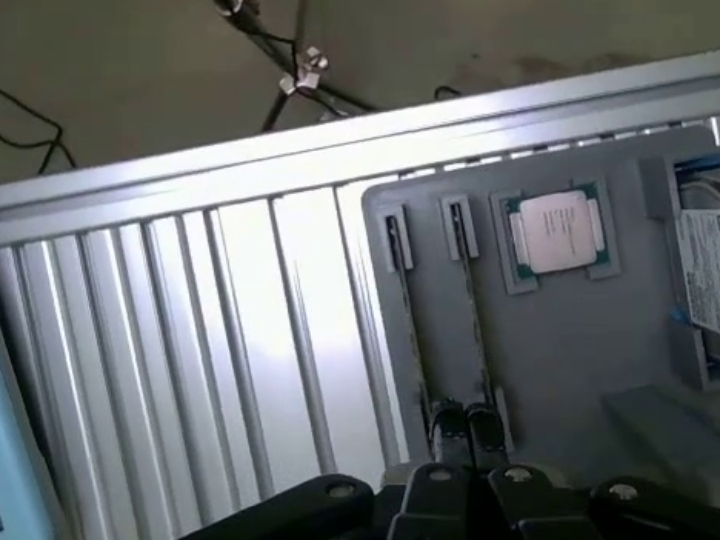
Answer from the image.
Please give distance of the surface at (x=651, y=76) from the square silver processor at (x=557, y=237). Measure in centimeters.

11.2 cm

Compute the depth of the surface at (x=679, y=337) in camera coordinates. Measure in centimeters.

32.1 cm

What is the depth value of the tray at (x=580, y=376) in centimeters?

34.3 cm

